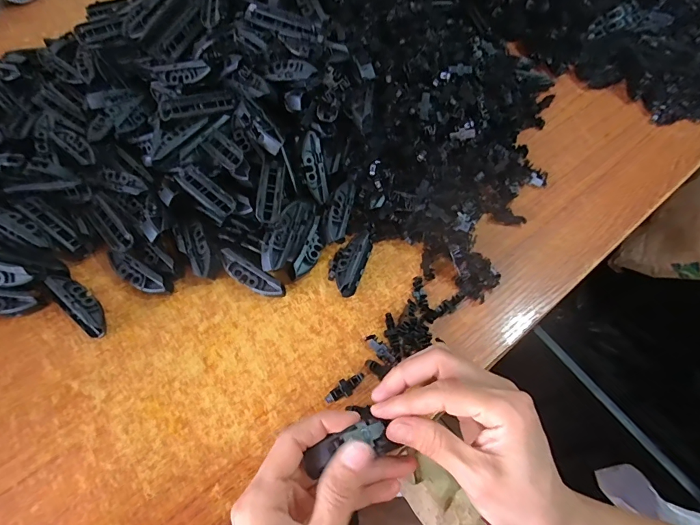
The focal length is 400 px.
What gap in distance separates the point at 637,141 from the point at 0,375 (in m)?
0.720

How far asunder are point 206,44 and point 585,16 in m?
0.571

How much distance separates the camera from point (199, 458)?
0.295 metres

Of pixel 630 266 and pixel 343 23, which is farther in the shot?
pixel 630 266

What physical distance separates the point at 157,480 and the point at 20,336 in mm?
177

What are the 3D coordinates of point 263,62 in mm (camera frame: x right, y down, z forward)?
(-87, -202, 404)

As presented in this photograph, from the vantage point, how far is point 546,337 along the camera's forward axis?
2.195ft

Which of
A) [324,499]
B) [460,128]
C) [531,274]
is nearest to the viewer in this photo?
[324,499]

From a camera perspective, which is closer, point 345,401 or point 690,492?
point 345,401

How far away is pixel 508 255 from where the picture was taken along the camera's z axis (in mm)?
407

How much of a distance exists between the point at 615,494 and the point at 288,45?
31.72 inches

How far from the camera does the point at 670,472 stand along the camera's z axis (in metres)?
0.580

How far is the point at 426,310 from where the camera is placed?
36.5 cm

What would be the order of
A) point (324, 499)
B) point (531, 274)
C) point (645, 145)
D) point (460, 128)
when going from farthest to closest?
point (645, 145) > point (460, 128) > point (531, 274) > point (324, 499)

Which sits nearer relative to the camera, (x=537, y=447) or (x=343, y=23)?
(x=537, y=447)

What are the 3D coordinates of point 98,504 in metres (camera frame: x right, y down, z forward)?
(-0.173, 0.167, 0.277)

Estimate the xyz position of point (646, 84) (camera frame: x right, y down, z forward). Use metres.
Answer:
(0.397, -0.239, 0.538)

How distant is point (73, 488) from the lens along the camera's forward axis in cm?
28.1

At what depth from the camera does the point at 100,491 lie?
28.1 centimetres

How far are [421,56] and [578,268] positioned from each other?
0.268 m

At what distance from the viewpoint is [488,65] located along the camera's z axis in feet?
1.626

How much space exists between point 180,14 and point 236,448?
1.417 feet

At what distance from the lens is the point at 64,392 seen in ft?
1.033
